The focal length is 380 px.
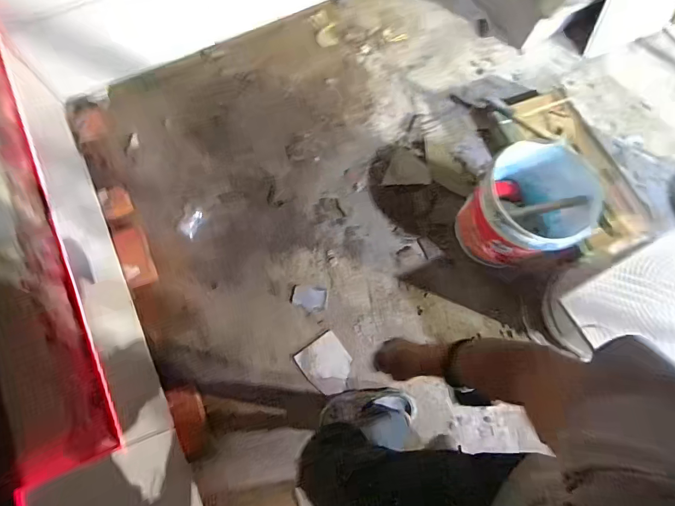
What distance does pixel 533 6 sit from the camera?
1.619 m

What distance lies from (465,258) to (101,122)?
5.062 feet

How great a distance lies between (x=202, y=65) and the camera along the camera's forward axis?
158.2cm

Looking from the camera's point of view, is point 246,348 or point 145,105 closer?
point 246,348

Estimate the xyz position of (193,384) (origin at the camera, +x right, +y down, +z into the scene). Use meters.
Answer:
(-0.460, 0.423, 1.230)

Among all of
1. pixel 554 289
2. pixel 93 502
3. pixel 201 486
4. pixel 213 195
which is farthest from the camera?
pixel 213 195

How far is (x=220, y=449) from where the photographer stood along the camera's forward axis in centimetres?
117.7

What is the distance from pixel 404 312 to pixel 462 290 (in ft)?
0.783

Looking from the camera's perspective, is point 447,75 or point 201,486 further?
point 447,75

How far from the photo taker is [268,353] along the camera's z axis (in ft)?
4.195

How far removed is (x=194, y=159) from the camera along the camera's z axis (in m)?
1.513

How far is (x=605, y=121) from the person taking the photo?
159.7 centimetres

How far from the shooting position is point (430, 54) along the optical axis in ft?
5.487

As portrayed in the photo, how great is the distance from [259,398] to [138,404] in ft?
1.213

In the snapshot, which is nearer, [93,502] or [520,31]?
[93,502]

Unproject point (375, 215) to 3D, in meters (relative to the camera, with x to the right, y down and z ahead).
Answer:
(0.147, -0.143, 1.429)

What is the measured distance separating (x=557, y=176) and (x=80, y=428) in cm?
144.7

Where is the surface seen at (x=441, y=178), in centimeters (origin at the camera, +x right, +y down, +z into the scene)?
(40.2, -28.5, 144.7)

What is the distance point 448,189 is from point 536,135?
0.376 metres

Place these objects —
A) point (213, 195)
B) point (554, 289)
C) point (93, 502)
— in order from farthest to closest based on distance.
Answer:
point (213, 195) > point (554, 289) > point (93, 502)

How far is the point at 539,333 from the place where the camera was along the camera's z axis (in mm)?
1292

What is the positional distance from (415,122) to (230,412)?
1.287m

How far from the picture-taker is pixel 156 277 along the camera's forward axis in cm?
138.4
